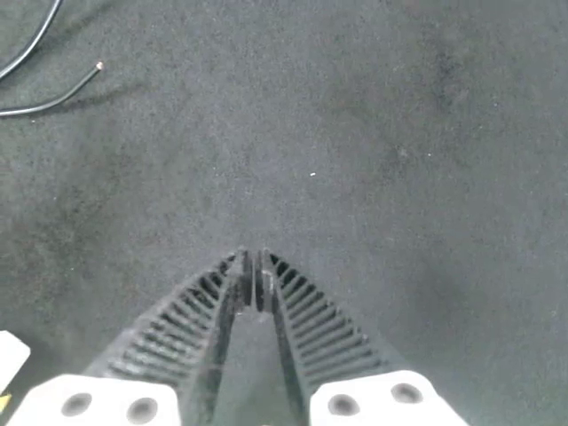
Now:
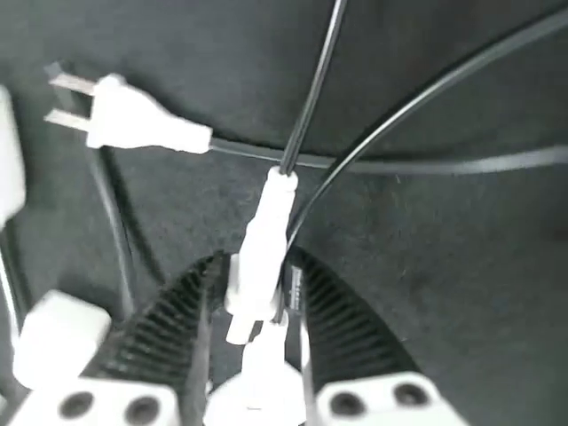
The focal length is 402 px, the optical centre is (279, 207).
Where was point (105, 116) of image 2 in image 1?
out of view
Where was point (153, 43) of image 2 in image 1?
out of view
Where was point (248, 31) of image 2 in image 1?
out of view
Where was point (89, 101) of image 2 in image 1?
out of view
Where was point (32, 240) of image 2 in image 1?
out of view
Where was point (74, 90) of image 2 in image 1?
out of view
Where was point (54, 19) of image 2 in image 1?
out of view
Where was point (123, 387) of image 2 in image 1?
on the gripper
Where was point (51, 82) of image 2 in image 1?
out of view
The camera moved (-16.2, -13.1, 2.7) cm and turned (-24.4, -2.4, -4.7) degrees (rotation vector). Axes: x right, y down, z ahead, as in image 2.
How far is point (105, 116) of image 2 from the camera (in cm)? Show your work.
In image 1: out of view, so can't triangulate
Estimated depth ~ 14.3 cm
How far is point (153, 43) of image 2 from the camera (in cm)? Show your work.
In image 1: out of view, so can't triangulate
Estimated depth ~ 13.6 cm
